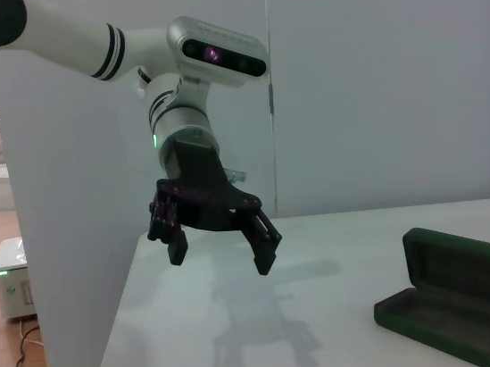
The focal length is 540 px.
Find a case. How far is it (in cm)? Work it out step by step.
Pixel: (457, 296)
Edges: (441, 350), (485, 242)
Size in pixels = sqrt((485 - 441)^2 + (350 - 242)^2) = 117 px
Actual size ≈ 11.1 cm
Distance = focal length * actual size / size in pixels = 540 * 11.1 / 117 = 51.2 cm
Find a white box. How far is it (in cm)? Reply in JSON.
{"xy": [14, 278], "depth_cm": 198.7}
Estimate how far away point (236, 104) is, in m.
0.76
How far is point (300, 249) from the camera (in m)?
0.69
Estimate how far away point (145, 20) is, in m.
0.71
